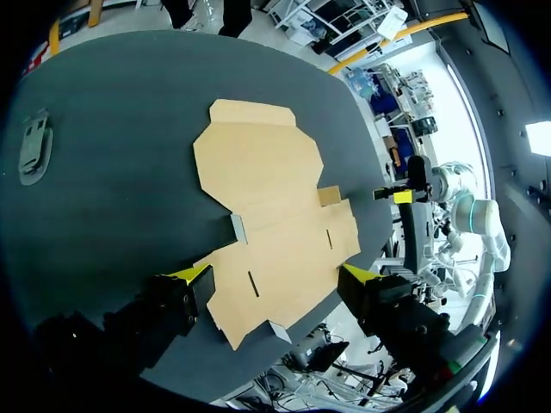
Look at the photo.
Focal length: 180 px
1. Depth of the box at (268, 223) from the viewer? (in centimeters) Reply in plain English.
Seen from the camera, the box at (268, 223) lies at a depth of 27.6 centimeters.
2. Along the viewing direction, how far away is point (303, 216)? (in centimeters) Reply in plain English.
From where the picture was taken, point (303, 216) is about 32.6 centimeters away.
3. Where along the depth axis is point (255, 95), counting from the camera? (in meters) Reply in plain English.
In this image, the depth of point (255, 95) is roughly 0.305 meters.
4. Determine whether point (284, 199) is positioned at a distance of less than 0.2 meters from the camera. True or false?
False
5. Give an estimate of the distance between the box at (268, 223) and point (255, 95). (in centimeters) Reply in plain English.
Measured in 3D, the distance from the box at (268, 223) to point (255, 95) is 23.9 centimeters.
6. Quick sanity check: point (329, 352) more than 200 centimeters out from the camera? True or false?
False
